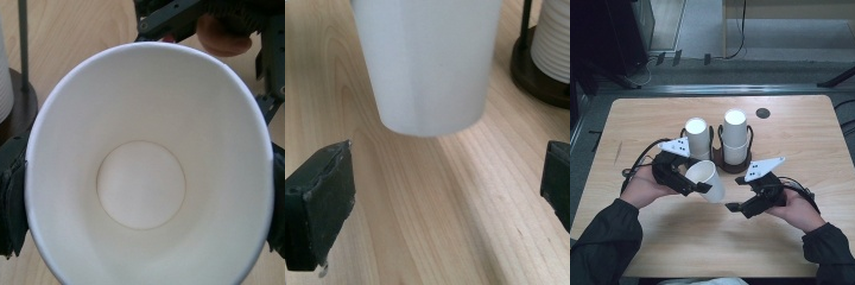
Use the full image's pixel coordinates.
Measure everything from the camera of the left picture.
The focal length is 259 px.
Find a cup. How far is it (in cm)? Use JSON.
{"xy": [147, 172], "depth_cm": 11.9}
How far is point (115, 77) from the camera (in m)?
0.09
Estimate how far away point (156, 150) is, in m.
0.12
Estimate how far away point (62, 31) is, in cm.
33.1
